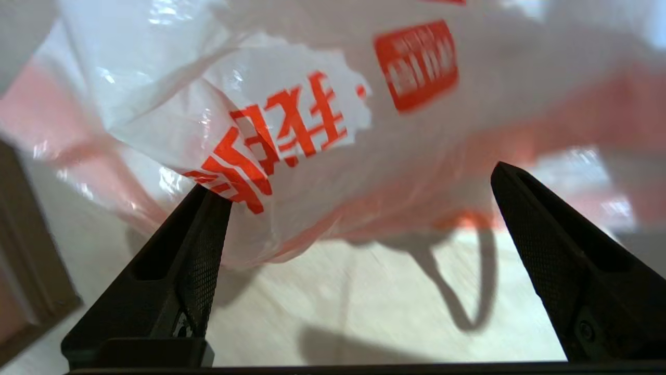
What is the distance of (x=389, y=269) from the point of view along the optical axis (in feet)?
0.819

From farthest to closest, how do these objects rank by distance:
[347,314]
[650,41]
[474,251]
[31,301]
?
[31,301] → [347,314] → [474,251] → [650,41]

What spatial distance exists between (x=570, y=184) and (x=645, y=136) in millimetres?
39

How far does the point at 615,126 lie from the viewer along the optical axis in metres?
0.172

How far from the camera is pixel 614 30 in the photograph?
0.513 ft

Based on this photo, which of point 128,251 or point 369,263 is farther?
point 128,251

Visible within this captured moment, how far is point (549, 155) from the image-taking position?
189mm

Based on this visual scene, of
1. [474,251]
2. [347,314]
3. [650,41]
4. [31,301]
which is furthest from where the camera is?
[31,301]

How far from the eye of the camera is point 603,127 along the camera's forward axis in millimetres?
174

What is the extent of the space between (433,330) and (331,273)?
92mm

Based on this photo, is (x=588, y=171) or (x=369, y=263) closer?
(x=588, y=171)

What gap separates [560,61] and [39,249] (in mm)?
469

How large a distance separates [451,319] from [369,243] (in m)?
0.088

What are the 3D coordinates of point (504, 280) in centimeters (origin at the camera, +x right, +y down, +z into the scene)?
(11.6, 6.1, 22.9)

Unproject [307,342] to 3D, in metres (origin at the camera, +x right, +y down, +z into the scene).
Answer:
(-0.024, 0.141, 0.313)

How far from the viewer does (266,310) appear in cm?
30.8

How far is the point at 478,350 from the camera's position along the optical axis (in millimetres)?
263

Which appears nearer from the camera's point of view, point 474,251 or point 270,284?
point 474,251

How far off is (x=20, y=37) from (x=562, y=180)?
375 millimetres

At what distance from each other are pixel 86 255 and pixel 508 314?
15.64 inches

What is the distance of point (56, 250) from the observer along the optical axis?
1.180 ft

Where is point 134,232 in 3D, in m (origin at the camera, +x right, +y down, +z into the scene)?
(-0.183, 0.038, 0.310)

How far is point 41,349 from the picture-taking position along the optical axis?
47.2cm
